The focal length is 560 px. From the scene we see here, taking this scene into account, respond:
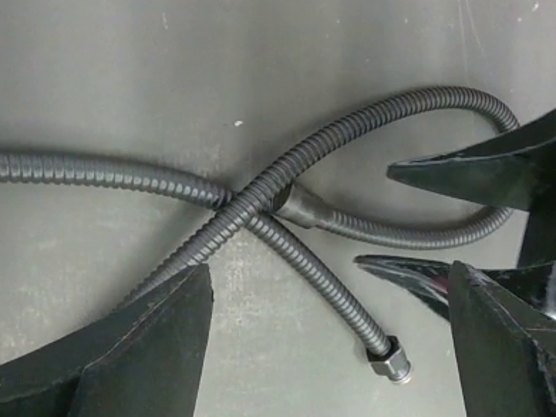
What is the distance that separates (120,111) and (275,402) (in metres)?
0.18

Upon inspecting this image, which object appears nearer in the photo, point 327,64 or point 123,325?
point 123,325

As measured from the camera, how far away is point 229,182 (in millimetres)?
290

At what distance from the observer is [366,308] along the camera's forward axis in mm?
345

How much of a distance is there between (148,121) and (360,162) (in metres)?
0.12

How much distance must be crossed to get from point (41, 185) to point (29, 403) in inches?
7.86

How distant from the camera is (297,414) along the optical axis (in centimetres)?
33.6

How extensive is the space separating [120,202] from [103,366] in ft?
0.62

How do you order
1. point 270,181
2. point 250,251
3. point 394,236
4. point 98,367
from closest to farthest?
1. point 98,367
2. point 270,181
3. point 250,251
4. point 394,236

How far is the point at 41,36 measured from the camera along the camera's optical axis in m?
0.24

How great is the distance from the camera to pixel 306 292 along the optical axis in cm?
32.3

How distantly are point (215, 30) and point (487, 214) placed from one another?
0.22 meters

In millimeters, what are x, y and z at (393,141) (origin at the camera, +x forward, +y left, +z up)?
(334, -70, 41)

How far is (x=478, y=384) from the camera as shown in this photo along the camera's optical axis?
0.379 ft

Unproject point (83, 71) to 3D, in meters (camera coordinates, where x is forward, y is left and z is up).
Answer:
(0.249, 0.085, 0.060)

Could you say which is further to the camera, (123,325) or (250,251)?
(250,251)

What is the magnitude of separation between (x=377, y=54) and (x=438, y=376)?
0.745 feet

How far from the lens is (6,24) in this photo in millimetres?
233

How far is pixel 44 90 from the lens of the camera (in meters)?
0.24

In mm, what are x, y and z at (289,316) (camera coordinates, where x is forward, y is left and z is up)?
(321, -7, -62)

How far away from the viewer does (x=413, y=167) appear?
0.948ft

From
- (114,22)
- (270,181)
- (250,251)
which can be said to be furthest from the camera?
(250,251)

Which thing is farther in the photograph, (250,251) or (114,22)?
(250,251)
